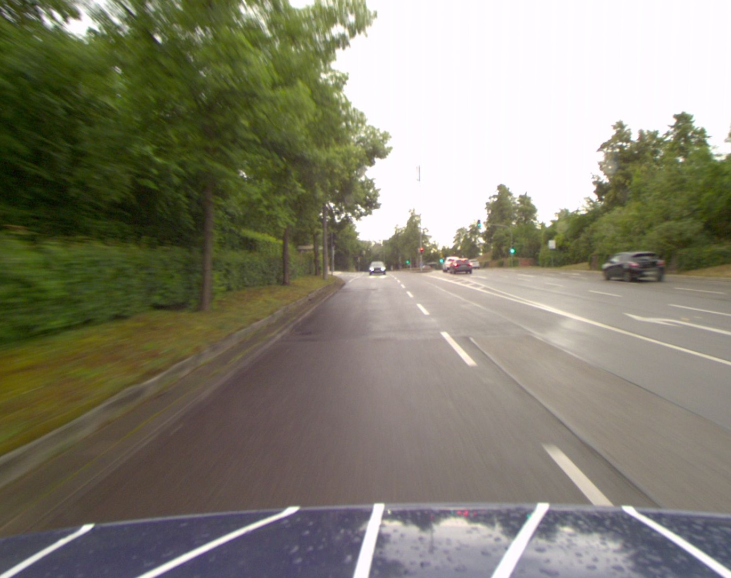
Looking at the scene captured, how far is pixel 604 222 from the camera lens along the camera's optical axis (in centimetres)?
3560

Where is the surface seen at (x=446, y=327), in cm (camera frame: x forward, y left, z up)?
(1071, -178, -84)

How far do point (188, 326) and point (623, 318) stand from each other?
9.18 metres

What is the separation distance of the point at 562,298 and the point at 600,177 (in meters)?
33.2

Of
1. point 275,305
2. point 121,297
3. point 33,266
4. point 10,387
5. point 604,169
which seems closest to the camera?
point 10,387

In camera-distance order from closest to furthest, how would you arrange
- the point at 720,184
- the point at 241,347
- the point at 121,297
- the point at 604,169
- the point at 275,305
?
the point at 121,297, the point at 241,347, the point at 275,305, the point at 720,184, the point at 604,169

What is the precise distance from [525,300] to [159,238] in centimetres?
1280

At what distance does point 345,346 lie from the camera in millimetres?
9470

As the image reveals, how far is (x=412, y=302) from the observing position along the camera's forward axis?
16.3 metres

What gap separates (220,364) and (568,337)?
6036mm

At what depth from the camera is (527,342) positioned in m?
8.67

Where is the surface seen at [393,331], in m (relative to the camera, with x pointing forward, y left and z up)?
(10.51, -0.61, -0.89)

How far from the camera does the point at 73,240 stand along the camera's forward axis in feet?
41.9

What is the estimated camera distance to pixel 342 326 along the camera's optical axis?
40.1 feet

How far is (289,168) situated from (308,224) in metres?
7.62

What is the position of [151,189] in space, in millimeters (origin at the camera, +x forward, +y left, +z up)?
(15234, 6668, 3142)

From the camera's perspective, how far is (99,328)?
719 centimetres

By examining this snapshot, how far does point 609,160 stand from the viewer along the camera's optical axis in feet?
138

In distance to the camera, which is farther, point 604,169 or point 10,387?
point 604,169

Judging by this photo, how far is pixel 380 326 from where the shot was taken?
38.2 ft

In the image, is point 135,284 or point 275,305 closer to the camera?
point 135,284

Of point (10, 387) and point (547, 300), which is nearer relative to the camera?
point (10, 387)

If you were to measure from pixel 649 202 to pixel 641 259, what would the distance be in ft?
49.2
